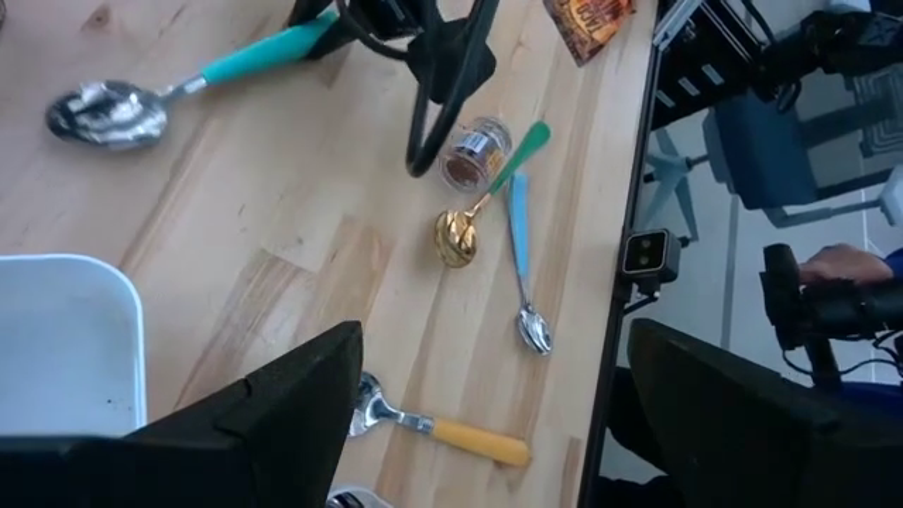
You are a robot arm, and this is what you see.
Prompt: In the camera view, does sliding the teal handle at pixel <277, 50> toward the gold spoon at pixel <456, 230> mean moving it left or right?
Response: right

Prompt: Would nudging the gold spoon at pixel <456, 230> rightward in the camera's view give it more room from the teal handle at pixel <277, 50>?
Response: yes

Prompt: If the image is read out row by row starting from the top, is the yellow-handled spoon at pixel <474, 439> reached before the gold spoon at pixel <456, 230>?
Response: no

